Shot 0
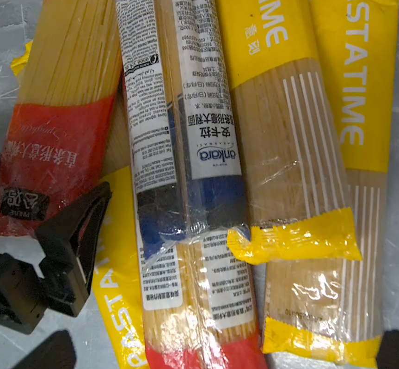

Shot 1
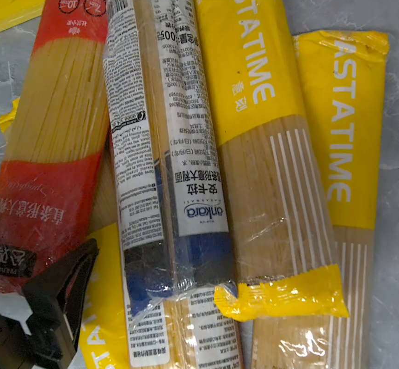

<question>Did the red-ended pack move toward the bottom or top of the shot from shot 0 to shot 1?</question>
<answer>bottom</answer>
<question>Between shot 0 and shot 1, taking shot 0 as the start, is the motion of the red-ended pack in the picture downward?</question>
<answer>yes</answer>
